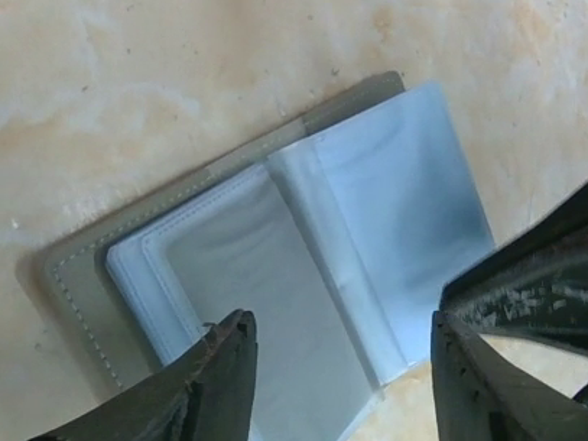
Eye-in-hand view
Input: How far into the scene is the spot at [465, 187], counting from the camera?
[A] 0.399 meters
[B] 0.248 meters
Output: B
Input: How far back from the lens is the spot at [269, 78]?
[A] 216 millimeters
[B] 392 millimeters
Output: A
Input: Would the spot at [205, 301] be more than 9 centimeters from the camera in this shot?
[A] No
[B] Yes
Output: B
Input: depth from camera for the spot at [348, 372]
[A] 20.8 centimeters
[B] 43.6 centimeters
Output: A
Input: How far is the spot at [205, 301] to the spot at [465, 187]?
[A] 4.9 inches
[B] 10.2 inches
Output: A
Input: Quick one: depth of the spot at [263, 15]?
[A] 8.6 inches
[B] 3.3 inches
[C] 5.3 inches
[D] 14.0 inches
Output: A
